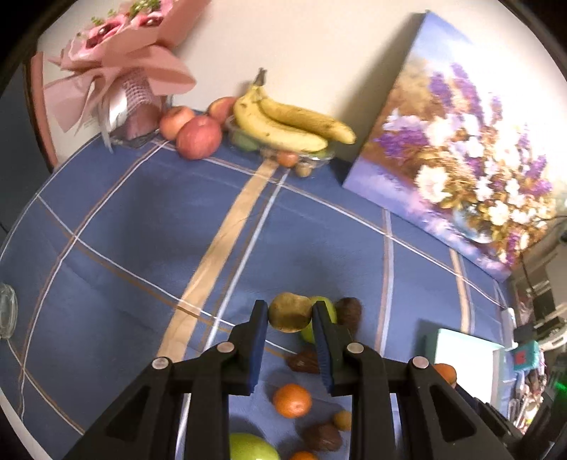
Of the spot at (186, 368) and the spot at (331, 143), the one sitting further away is the spot at (331, 143).
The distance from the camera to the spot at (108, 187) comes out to 24.7 centimetres.
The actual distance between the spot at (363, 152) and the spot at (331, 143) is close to 5.9 centimetres.
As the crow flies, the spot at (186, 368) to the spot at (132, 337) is 17.1 centimetres.
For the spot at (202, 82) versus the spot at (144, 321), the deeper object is the spot at (202, 82).
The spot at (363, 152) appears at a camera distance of 32.7 centimetres.
